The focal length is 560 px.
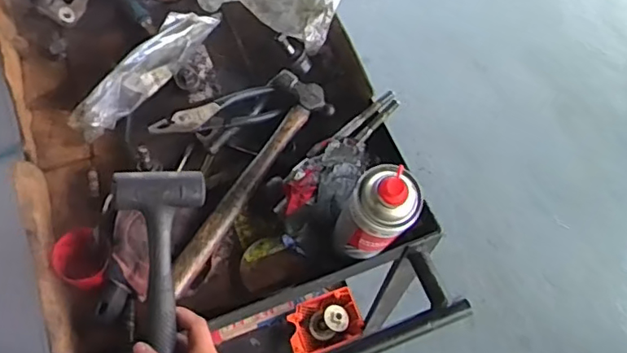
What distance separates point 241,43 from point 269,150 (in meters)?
0.20

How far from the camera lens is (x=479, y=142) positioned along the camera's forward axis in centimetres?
156.2

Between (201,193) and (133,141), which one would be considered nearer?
(201,193)

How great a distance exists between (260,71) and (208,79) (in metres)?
0.08

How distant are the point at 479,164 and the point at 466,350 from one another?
47.3 centimetres

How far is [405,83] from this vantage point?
1.78m

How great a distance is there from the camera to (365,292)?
1.34 m

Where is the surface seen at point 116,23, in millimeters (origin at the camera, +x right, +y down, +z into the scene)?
(-293, -228, 829)

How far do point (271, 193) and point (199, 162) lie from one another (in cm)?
11.7

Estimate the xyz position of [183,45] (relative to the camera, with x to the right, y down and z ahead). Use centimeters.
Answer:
(-17.8, -17.9, 76.0)

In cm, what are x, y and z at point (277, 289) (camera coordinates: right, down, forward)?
(-4.3, 13.4, 65.6)

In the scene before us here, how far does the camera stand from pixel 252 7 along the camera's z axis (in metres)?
0.79

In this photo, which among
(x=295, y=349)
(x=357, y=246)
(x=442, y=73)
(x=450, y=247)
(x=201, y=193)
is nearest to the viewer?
(x=201, y=193)

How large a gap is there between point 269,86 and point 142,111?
177mm

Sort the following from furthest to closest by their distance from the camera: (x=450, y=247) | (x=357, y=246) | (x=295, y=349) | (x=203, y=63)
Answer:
(x=450, y=247) > (x=295, y=349) > (x=203, y=63) > (x=357, y=246)

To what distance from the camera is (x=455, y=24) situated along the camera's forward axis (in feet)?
6.00

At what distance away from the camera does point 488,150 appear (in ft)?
4.99

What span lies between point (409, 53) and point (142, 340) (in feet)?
4.91

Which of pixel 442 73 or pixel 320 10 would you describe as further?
pixel 442 73

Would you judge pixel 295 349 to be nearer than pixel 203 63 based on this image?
No

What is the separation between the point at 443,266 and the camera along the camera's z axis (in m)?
1.48

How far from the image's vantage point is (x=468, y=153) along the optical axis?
1.51m

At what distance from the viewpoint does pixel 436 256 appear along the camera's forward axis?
1.52 m
